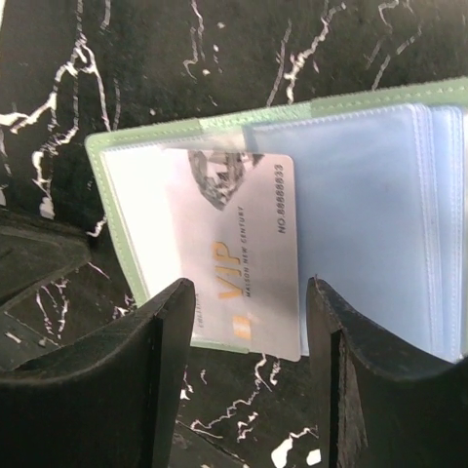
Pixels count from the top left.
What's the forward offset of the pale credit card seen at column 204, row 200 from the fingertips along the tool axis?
0.033 m
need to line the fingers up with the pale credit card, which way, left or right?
left
